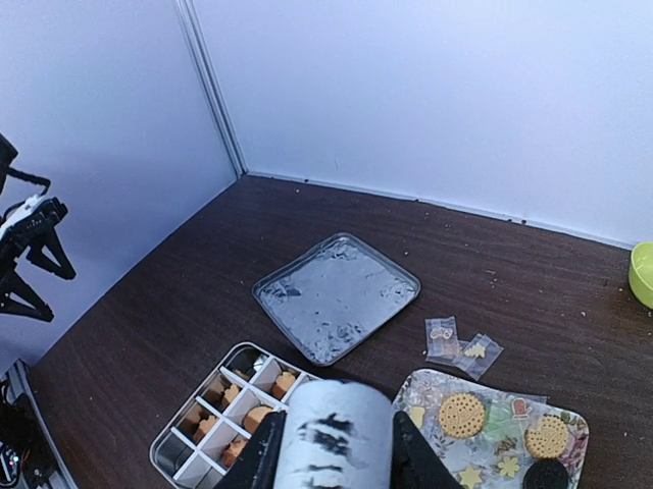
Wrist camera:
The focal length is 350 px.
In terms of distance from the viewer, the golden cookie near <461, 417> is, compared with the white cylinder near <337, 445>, farther.
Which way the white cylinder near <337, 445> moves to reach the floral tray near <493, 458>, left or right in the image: right.
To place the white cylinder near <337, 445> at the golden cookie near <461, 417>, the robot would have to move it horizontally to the right in the image.
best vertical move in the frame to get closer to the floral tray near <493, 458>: down
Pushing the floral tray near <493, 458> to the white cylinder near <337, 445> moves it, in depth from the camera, closer
